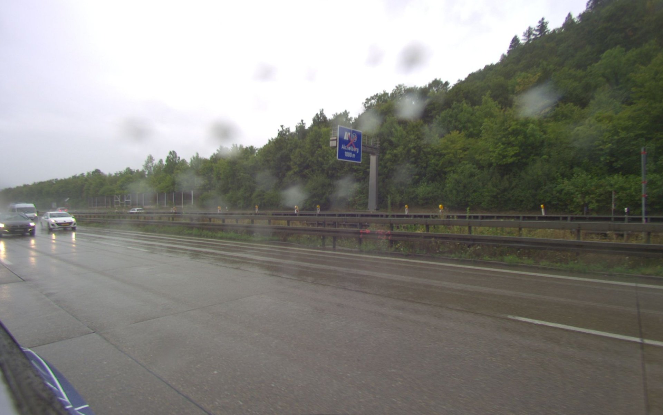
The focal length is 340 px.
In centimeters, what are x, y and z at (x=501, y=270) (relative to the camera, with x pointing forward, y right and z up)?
(926, 472, -168)

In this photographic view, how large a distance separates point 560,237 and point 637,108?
99.3 feet

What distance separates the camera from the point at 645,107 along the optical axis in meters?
28.6

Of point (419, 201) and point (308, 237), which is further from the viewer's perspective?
point (419, 201)

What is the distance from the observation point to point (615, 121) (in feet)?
96.8

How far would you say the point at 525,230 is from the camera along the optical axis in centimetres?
987

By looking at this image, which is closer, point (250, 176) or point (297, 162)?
point (297, 162)

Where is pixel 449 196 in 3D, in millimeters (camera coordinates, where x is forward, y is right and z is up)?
(36993, 13158, 1004)

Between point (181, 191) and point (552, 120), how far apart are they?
218 ft

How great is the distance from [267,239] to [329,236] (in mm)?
2831

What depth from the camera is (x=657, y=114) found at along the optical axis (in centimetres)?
2774

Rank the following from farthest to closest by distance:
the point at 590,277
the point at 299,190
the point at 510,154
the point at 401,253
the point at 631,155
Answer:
the point at 299,190 > the point at 510,154 > the point at 631,155 > the point at 401,253 > the point at 590,277

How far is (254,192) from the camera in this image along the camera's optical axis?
192ft

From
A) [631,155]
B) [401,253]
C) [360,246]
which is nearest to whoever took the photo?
[401,253]

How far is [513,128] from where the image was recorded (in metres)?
32.1

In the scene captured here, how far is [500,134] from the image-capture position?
3338 centimetres

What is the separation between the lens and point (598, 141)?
28685mm

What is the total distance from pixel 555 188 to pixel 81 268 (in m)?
32.7

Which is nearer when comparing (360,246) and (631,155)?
(360,246)

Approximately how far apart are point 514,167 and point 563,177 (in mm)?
4117

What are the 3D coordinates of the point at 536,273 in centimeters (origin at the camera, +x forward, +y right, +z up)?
(860, 525, -161)

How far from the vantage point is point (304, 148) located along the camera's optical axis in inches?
2196

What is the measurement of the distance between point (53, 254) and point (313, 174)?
4052 cm
